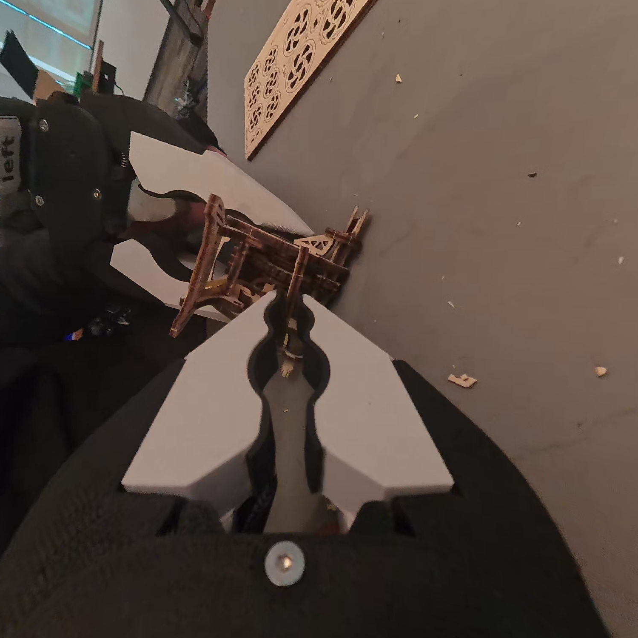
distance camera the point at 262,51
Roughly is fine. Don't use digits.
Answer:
twenty-nine centimetres
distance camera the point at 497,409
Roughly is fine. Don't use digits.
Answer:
eleven centimetres
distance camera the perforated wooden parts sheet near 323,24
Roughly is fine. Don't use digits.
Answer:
twenty-two centimetres
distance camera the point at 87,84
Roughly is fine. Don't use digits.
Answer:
two hundred forty-three centimetres
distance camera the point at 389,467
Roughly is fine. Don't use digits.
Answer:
seven centimetres
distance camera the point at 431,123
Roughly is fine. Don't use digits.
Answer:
fifteen centimetres
